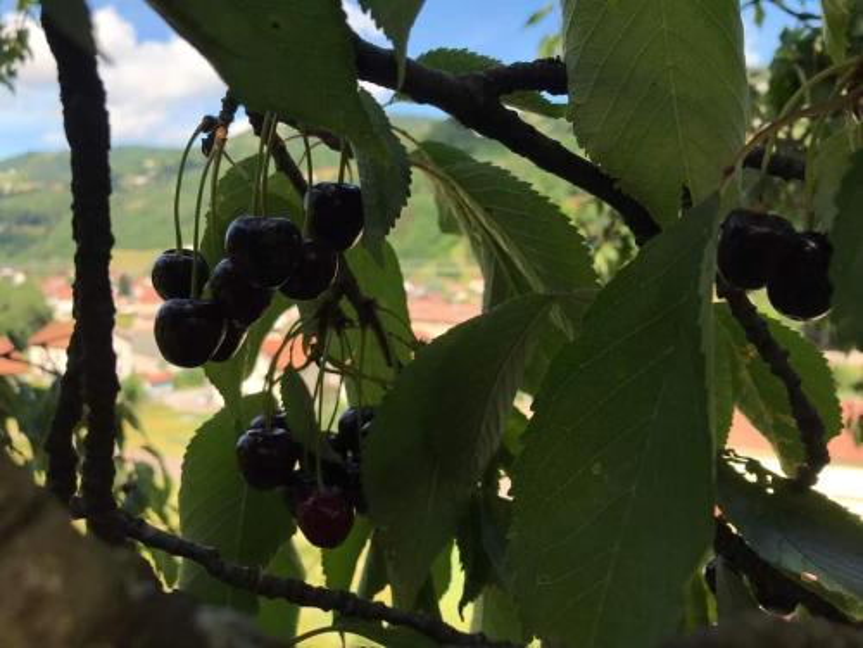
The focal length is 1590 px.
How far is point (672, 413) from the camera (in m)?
0.360
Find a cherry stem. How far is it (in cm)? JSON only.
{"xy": [320, 412], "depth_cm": 49.8}
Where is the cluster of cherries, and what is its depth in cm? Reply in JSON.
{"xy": [251, 275], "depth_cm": 45.4}
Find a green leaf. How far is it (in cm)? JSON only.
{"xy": [442, 434], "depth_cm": 43.7}
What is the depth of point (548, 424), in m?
0.382
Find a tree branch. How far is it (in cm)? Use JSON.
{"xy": [503, 120], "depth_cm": 45.5}
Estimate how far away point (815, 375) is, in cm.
50.4
